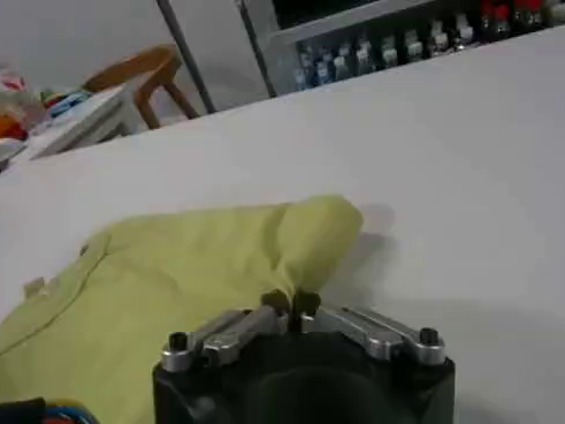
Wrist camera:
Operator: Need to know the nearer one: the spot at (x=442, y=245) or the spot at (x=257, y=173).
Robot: Out of the spot at (x=442, y=245) and the spot at (x=257, y=173), closest to the camera is the spot at (x=442, y=245).
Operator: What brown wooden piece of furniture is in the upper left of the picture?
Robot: A chair
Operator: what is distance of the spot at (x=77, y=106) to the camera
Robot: Relative to the camera, the spot at (x=77, y=106) sits at a depth of 107.6 cm.
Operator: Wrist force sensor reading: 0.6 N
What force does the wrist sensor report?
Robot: 0.6 N
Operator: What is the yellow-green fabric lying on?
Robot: A white tabletop
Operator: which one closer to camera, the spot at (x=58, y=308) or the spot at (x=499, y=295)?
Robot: Between the spot at (x=499, y=295) and the spot at (x=58, y=308), the nearer to the camera turns out to be the spot at (x=499, y=295).
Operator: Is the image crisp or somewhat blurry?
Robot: Somewhat blurry
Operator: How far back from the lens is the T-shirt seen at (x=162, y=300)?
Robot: The range from the camera to the T-shirt seen at (x=162, y=300) is 27.9 cm.
